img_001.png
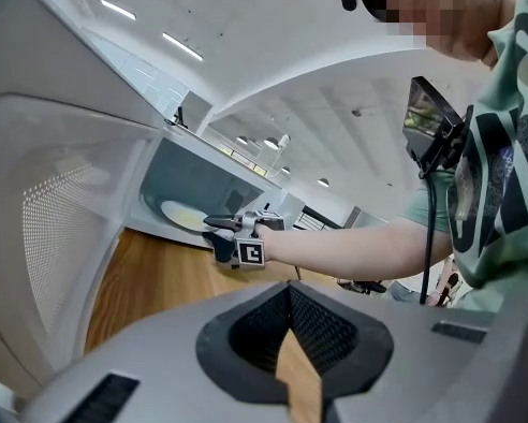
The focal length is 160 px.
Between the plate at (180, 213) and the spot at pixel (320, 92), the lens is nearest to the plate at (180, 213).
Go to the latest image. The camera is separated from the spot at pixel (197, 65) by 356.6 centimetres.
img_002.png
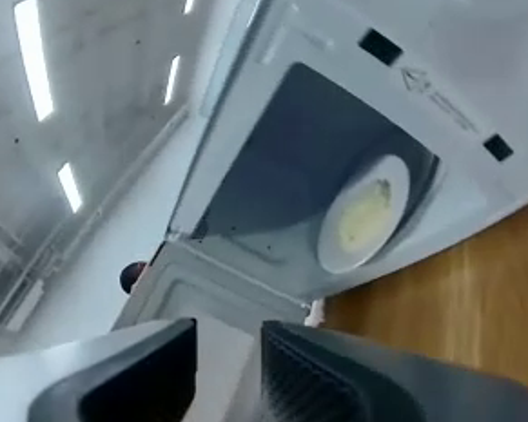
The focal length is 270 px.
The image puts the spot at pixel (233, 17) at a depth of 439.1 centimetres.
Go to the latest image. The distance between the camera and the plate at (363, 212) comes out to 32.4 centimetres.
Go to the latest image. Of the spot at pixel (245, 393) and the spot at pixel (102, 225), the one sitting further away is the spot at pixel (102, 225).
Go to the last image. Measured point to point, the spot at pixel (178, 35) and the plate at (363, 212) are 614.6 centimetres apart.
